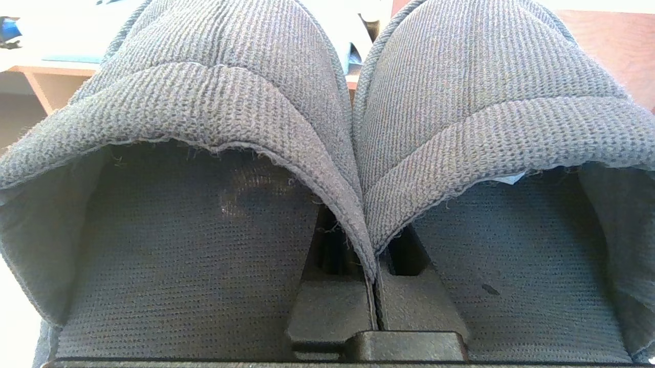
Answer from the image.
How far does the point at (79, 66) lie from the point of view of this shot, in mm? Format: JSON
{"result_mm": 710}
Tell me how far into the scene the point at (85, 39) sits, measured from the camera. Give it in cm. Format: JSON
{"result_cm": 72.9}
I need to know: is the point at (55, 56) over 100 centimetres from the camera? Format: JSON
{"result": false}
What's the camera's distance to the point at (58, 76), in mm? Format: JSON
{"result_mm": 776}
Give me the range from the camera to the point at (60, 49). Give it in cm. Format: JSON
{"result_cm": 73.7}
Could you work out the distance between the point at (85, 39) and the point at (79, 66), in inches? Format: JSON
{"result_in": 2.7}
